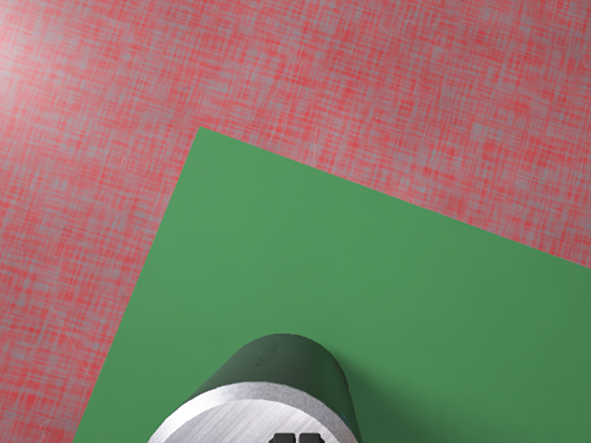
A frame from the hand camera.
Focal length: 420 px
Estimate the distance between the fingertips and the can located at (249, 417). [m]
0.016m.
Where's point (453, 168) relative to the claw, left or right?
Right.
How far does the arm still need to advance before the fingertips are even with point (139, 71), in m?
0.180m.
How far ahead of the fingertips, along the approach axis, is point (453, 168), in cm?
15.8cm.
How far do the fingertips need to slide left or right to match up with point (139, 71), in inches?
4.1in left.
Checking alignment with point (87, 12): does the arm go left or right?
Left.
